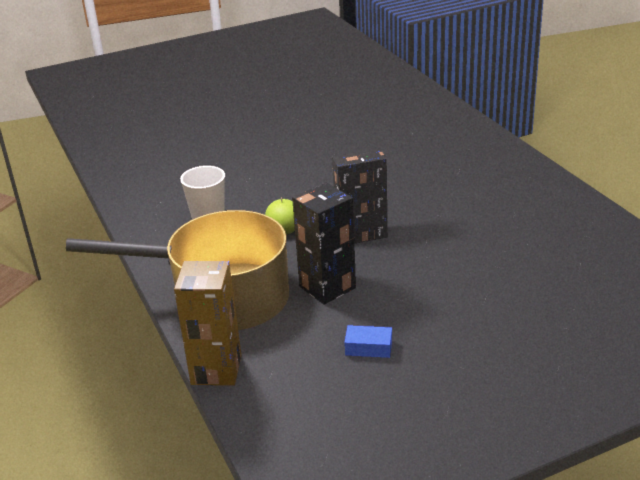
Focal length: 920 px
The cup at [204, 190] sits 172 cm from the camera.
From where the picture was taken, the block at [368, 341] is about 145 cm away.
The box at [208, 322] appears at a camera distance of 136 cm.
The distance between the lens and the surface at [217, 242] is 166 cm.
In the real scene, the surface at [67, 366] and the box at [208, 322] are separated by 121 cm, point to point.
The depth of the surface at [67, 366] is 244 cm.
